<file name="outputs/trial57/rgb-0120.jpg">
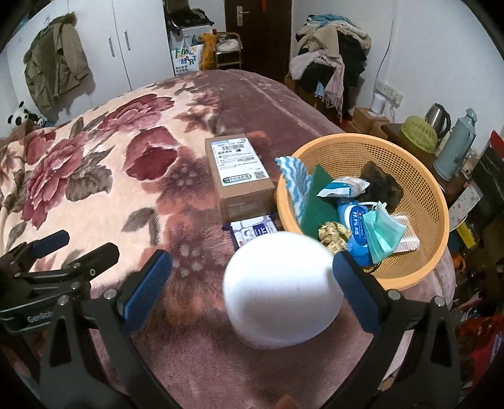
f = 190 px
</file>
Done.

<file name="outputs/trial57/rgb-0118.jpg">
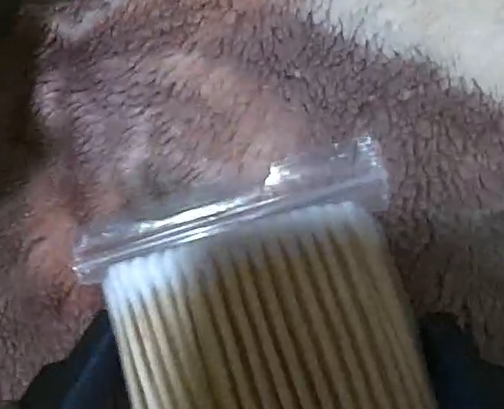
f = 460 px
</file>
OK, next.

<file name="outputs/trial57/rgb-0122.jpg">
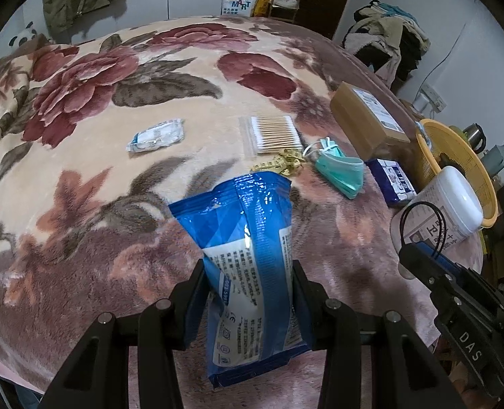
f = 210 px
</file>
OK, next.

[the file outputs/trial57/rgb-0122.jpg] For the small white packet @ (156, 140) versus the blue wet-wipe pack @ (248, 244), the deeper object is the small white packet.
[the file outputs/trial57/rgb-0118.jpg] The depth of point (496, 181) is 10.1 centimetres.
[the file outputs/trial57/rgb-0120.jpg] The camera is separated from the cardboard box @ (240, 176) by 30.3 centimetres.
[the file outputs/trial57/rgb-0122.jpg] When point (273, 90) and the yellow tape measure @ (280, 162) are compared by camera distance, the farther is point (273, 90).
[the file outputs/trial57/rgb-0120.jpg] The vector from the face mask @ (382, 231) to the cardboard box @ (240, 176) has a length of 22.4 centimetres.
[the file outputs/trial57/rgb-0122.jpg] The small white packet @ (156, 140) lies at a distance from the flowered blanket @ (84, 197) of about 14.5 centimetres.
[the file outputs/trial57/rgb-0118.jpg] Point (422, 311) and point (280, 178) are 4.6 centimetres apart.
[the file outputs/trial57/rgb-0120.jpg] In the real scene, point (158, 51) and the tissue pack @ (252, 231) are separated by 165.0 centimetres, point to point.
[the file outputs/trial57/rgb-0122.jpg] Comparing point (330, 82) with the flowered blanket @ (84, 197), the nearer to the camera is the flowered blanket @ (84, 197).
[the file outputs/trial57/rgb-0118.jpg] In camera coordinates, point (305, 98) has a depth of 11.4 centimetres.
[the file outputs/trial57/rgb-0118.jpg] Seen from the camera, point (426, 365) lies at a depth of 8.6 centimetres.
